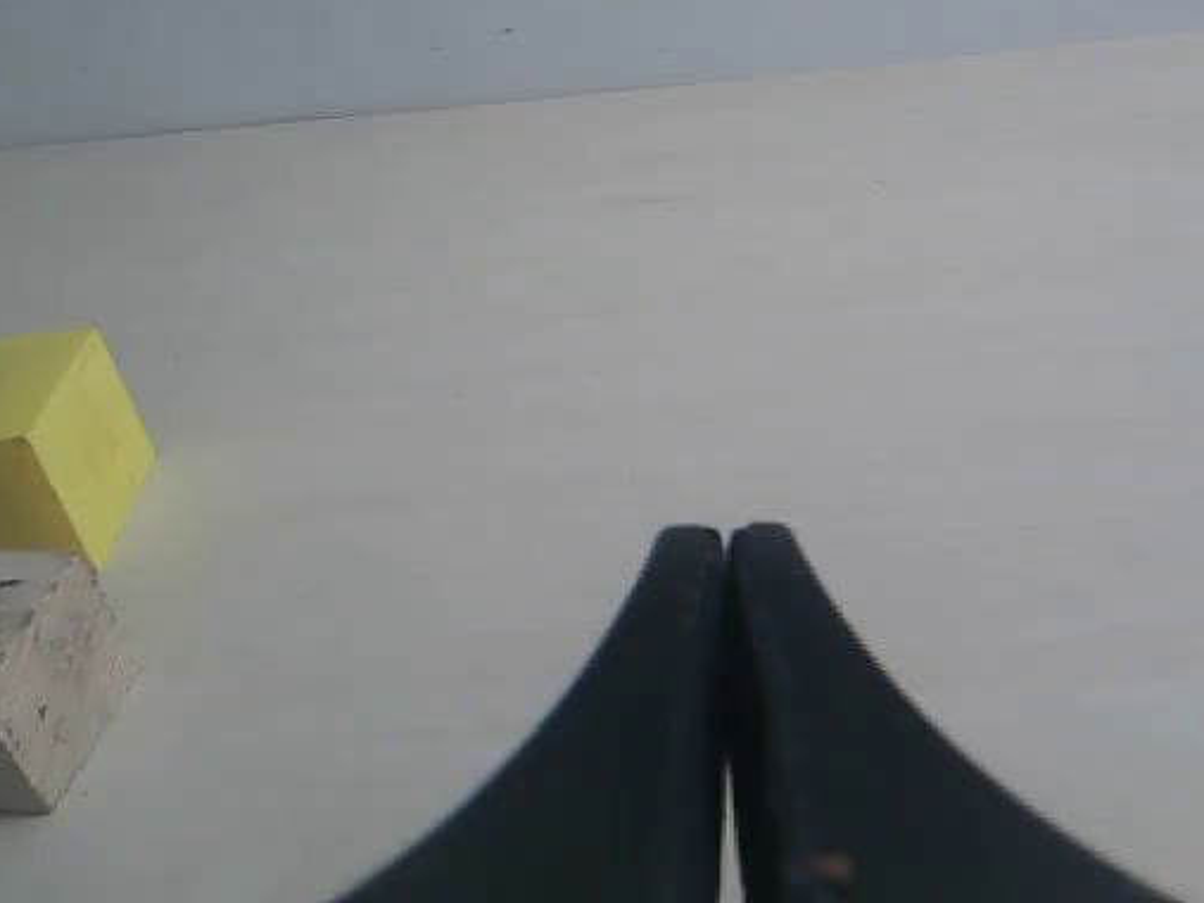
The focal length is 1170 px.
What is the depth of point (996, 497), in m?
0.381
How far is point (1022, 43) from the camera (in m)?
0.681
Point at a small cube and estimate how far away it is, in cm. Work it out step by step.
Pixel: (41, 664)
Edge pixels: (46, 554), (46, 811)
Span in pixels = 811 - 554 = 257 px
Physical span ~ 6.7 cm
Depth = focal length * physical span / span in pixels = 1170 * 6.7 / 257 = 30.5 cm
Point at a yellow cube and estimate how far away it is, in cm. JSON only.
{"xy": [53, 445], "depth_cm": 37.3}
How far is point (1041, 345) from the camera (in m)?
0.447
